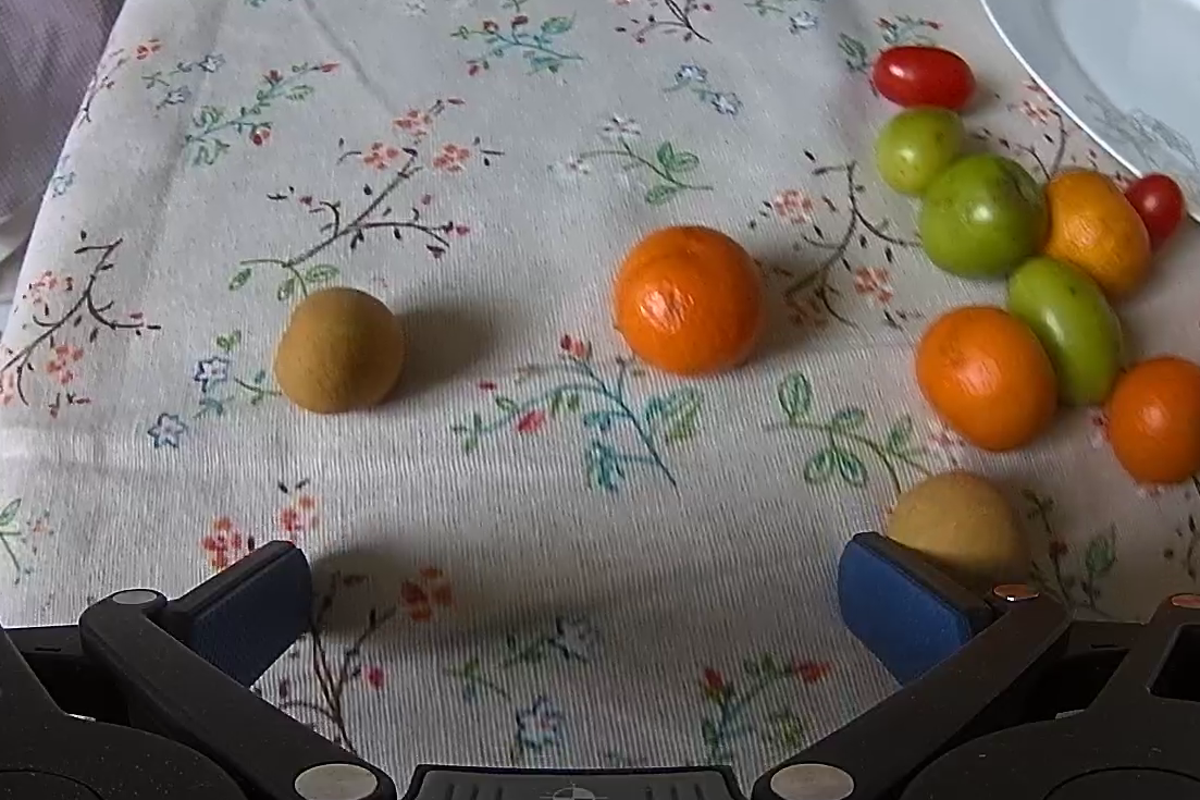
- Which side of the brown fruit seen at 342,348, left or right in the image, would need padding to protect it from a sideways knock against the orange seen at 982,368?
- Right
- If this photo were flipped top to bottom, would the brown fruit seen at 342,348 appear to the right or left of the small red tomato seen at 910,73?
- Left
